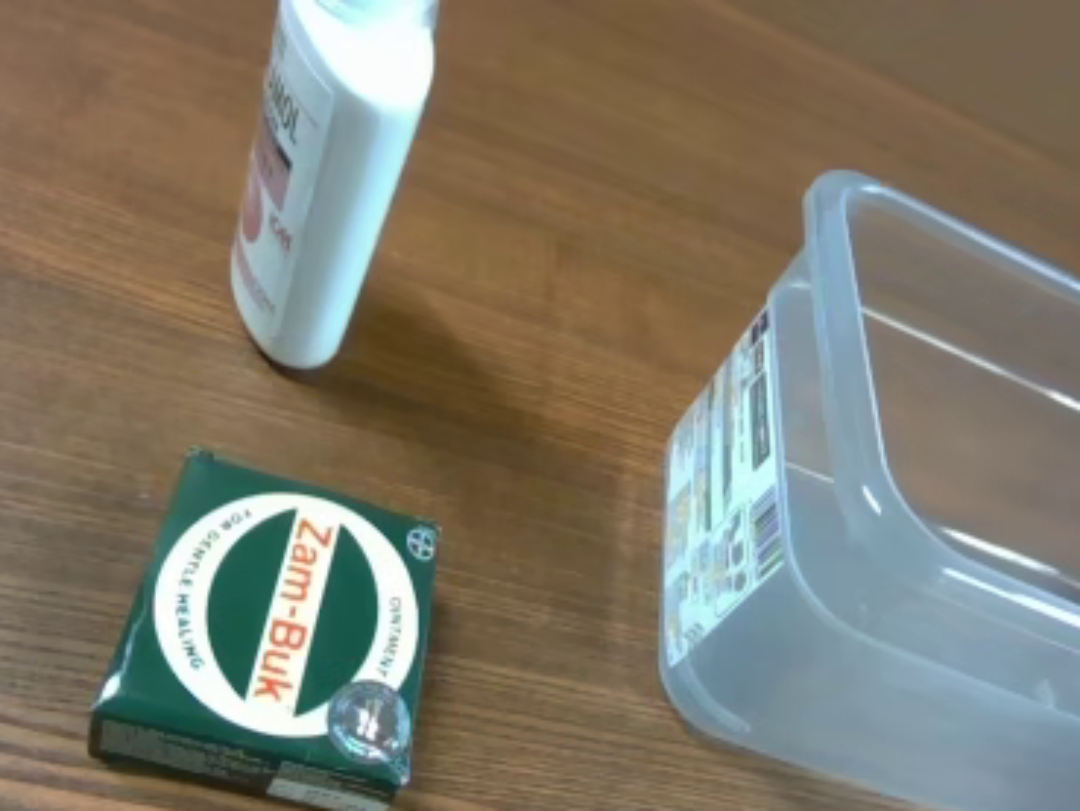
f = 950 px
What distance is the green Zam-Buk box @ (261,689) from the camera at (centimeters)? About 18.8 centimeters from the camera.
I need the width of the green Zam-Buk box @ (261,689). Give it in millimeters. 60 millimeters or so.
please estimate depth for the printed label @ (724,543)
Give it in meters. Roughly 0.236 meters.
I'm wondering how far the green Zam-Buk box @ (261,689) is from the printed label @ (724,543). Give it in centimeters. Approximately 11.6 centimeters.
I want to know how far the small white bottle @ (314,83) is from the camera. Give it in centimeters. Approximately 20.1 centimeters.
